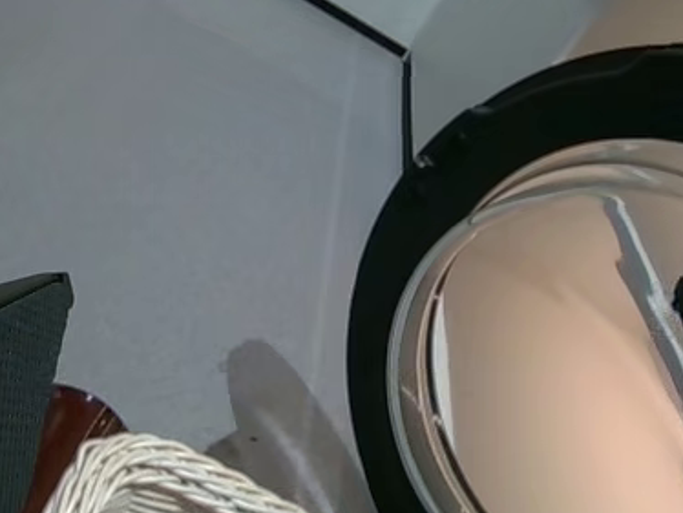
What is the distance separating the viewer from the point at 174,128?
1096 millimetres

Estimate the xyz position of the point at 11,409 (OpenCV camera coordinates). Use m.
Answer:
(-0.044, 0.020, 0.092)

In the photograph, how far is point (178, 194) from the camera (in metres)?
0.99

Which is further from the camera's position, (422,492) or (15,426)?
(422,492)

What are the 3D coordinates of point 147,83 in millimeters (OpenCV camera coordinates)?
(-317, -284, 1140)

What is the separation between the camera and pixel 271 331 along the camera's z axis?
920mm

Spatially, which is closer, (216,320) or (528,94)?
(528,94)

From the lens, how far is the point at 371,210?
49.62 inches

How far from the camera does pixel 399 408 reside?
0.47 meters

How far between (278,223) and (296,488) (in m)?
0.43

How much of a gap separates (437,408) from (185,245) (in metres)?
0.56

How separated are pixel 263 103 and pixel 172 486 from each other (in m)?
1.12

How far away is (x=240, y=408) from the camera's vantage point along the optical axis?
0.81 metres

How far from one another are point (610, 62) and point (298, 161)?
0.86 metres

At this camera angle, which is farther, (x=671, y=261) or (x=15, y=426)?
(x=671, y=261)

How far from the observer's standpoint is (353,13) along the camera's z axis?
70.08 inches

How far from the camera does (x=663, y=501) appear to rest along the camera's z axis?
384 millimetres

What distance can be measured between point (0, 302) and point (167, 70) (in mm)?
1184

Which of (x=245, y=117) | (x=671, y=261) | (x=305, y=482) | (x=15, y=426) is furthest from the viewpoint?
(x=245, y=117)

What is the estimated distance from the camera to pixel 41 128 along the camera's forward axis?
0.93 m

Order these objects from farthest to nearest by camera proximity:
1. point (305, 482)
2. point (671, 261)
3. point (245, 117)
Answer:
point (245, 117) > point (305, 482) > point (671, 261)

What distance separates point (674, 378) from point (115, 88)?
36.65 inches

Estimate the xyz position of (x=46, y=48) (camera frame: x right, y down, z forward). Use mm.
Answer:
(-450, -319, 1052)
